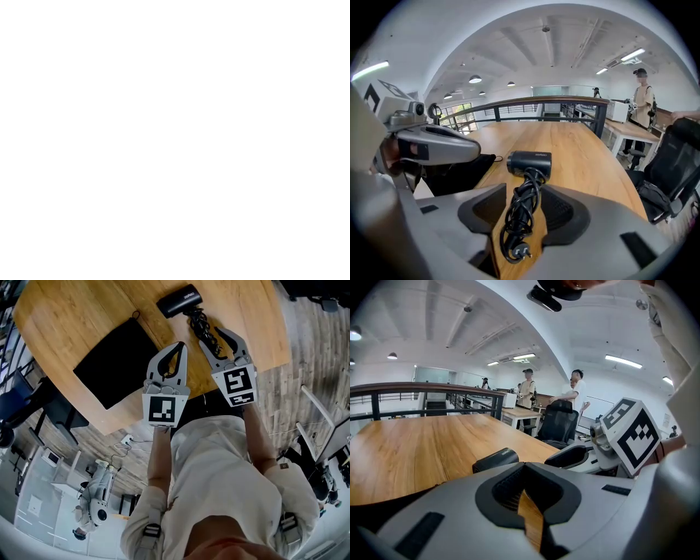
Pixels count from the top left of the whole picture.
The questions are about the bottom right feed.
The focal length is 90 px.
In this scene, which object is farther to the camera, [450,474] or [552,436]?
[552,436]

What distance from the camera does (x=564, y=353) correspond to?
6.709 ft

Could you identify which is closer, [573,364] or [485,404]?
[485,404]

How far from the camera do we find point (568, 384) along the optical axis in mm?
3564

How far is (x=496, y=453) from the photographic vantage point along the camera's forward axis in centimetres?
21.4

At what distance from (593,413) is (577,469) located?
403.6cm

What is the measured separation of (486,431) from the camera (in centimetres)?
47.1

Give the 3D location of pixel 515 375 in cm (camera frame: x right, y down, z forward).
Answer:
(-59.6, -275.6, 500.4)

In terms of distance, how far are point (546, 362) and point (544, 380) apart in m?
0.998

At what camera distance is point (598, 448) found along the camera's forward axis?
0.106m

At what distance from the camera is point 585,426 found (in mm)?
3288

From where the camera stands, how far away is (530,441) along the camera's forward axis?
0.475m

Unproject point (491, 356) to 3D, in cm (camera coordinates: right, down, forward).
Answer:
(-204.9, -394.2, 445.1)

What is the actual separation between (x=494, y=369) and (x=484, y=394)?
222.62 inches

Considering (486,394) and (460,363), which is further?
(460,363)

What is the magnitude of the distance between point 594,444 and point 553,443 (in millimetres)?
1033

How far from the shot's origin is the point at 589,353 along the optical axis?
231.4cm

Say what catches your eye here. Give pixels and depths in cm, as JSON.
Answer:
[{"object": "black office chair", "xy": [559, 423], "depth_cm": 119.7}]
